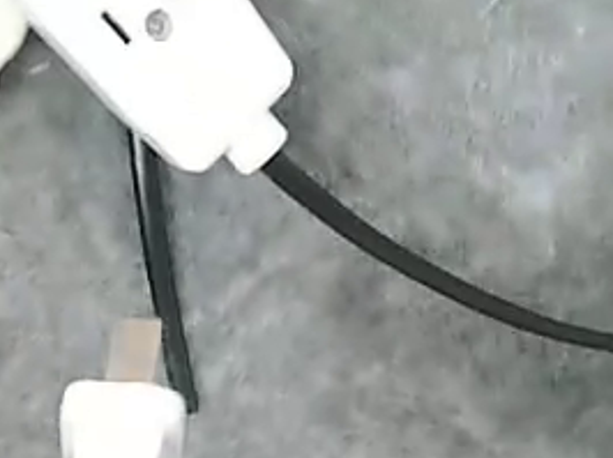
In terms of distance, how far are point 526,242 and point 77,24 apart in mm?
108

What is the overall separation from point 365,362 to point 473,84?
0.062 meters

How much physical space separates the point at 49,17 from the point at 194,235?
5.9 centimetres

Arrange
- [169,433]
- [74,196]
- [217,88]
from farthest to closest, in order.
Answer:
[74,196], [217,88], [169,433]

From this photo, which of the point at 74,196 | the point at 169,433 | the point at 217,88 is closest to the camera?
the point at 169,433

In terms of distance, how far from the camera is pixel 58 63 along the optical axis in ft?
0.681

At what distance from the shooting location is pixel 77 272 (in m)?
0.215

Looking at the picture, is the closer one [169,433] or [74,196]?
[169,433]

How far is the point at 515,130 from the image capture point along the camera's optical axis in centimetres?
22.8

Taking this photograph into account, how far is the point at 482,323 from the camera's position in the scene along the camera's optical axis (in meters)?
0.234

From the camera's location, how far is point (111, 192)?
214mm

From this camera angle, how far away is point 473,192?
0.748 ft

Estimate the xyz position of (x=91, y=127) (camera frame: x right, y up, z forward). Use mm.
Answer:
(-44, 21, 211)

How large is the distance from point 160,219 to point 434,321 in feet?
0.211

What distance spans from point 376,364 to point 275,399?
0.024 meters

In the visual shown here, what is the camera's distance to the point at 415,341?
0.231 m

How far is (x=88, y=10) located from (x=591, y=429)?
0.146m

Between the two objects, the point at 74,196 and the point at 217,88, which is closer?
the point at 217,88

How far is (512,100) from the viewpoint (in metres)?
0.227

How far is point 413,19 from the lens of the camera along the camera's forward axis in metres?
0.220

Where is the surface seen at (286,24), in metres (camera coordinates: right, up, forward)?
(-0.004, 0.041, 0.215)

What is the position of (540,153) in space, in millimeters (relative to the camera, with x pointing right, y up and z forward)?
(49, 15, 229)

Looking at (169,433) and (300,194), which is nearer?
(169,433)
